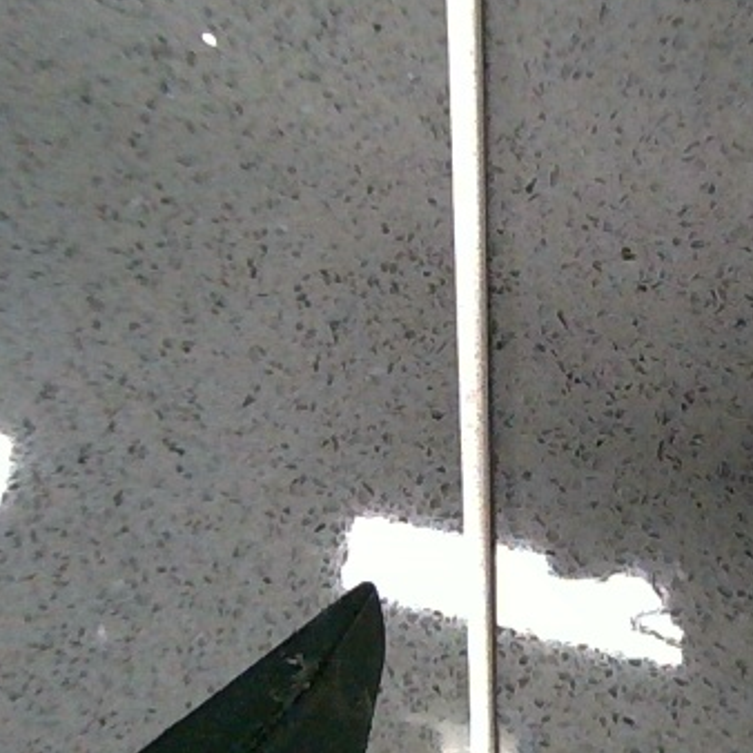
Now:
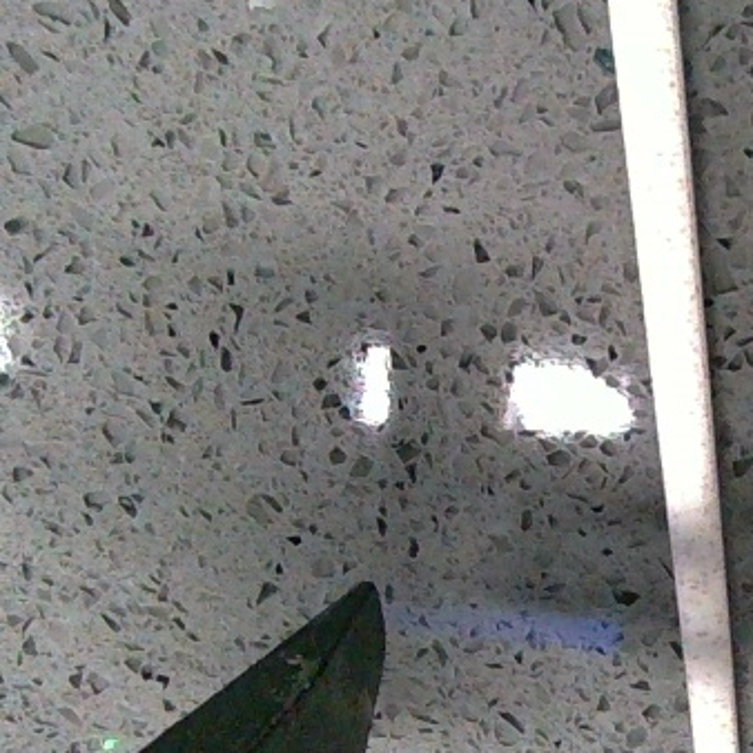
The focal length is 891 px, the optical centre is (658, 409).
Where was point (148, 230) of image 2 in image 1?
[228, 205]
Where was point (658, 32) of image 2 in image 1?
[471, 133]
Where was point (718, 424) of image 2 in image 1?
[489, 321]
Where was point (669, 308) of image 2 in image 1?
[466, 257]
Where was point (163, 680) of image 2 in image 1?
[179, 451]
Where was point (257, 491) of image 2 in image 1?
[253, 342]
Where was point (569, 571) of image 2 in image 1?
[407, 397]
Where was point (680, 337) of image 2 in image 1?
[471, 271]
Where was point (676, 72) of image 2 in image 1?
[477, 151]
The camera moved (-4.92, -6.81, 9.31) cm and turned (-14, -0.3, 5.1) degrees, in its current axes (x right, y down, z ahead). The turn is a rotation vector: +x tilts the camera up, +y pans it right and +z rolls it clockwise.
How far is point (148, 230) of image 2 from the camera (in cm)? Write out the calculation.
Match in image 1: (228, 205)
Lens distortion: small
Without the rotation = (228, 205) rotated by (14, 0.3, -5.1) degrees = (169, 3)
Shift in y = 3 - 230 = -227 px
Pixels from centre = 3 - 409 = -406 px
Depth = (focal length * move down - pixels from centre * move ahead) / shift = (891 * (-6.81) - (-406) * 9.31) / (-227) = (-6067.71 - (-3779.86)) / (-227) = -2287.85 / (-227) = 10.1 cm
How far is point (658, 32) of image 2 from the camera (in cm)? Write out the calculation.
Match in image 1: (471, 133)
Lens distortion: small
Without the rotation = (471, 133) rotated by (14, 0.3, -5.1) degrees = (418, -109)
Shift in x = 418 - 658 = -240 px
Pixels from centre = 418 - 658 = -240 px
Depth = (focal length * move right - pixels from centre * move ahead) / shift = (891 * (-4.92) - (-240) * 9.31) / (-240) = (-4383.72 - (-2234.4)) / (-240) = -2149.32 / (-240) = 9.0 cm
